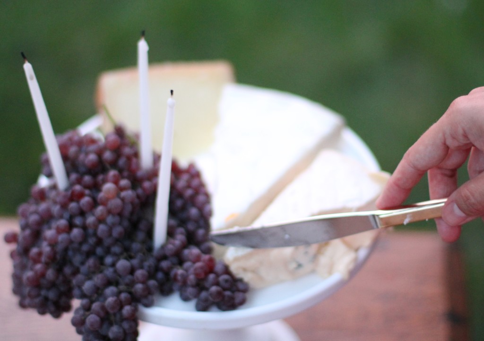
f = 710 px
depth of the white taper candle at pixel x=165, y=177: 488 mm
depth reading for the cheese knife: 489 mm
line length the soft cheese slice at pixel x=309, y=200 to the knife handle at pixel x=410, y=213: 86 mm
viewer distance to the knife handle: 480 mm
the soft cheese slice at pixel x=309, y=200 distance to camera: 538 mm
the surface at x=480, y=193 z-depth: 459 mm
